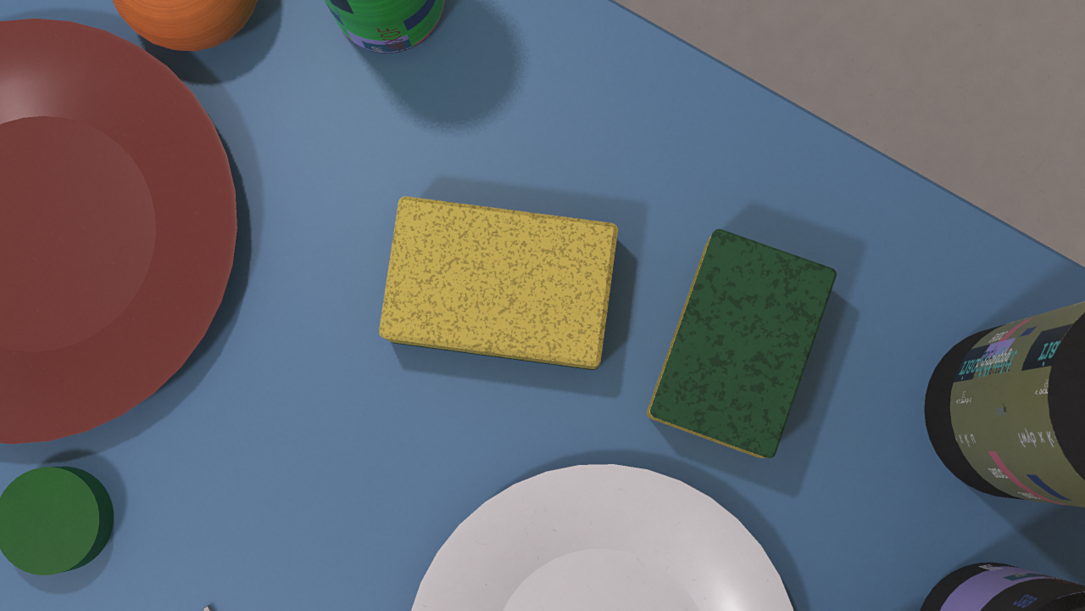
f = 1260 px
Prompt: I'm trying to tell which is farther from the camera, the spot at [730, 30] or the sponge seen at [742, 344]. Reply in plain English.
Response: I think the spot at [730, 30].

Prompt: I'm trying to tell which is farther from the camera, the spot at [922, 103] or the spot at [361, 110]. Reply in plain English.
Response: I think the spot at [922, 103].

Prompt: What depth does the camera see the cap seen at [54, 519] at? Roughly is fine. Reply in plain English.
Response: About 55 cm.

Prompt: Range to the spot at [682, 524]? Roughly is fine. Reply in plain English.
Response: The depth is 55 cm.

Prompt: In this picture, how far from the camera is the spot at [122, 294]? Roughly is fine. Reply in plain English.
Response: 58 cm, roughly.

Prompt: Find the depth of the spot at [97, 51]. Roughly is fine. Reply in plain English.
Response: 58 cm, roughly.

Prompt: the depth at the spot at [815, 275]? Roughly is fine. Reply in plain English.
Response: Roughly 54 cm from the viewpoint.

